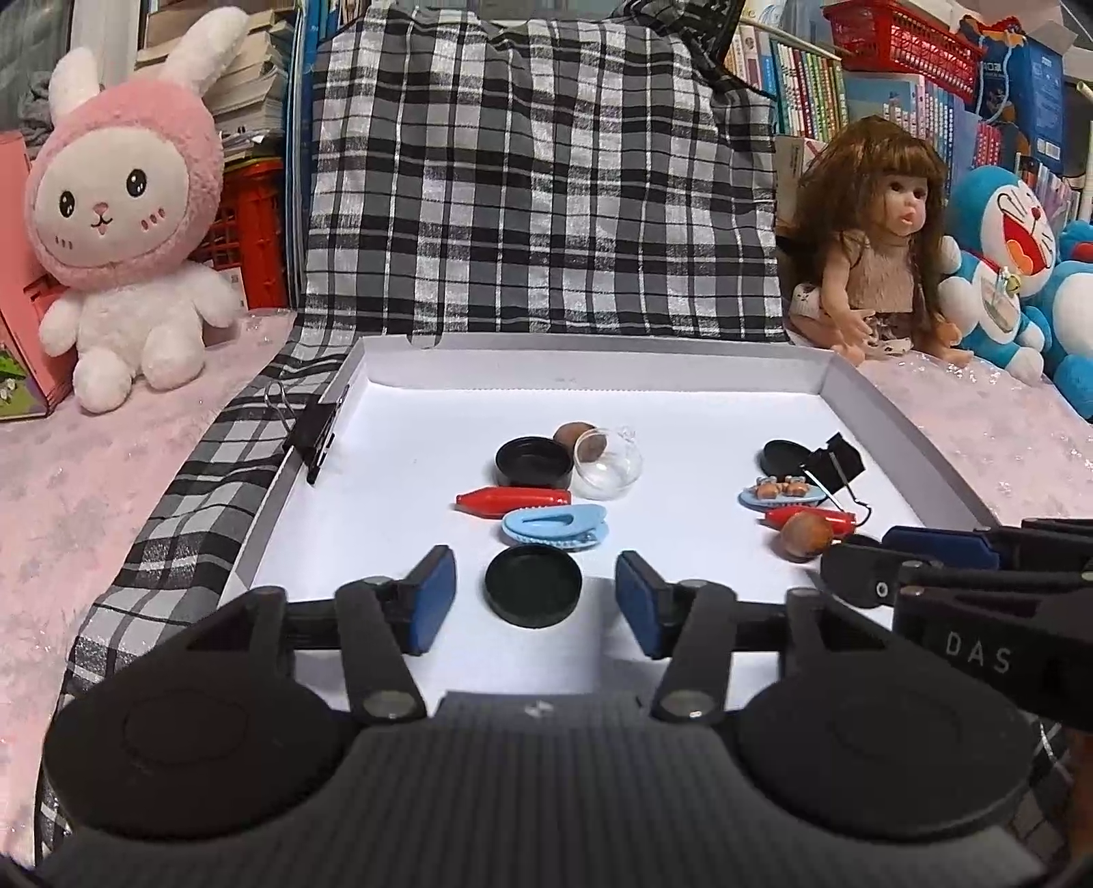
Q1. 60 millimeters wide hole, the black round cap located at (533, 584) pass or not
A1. yes

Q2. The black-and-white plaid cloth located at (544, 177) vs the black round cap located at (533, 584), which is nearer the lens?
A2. the black round cap

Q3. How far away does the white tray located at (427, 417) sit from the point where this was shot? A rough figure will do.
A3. 264 millimeters

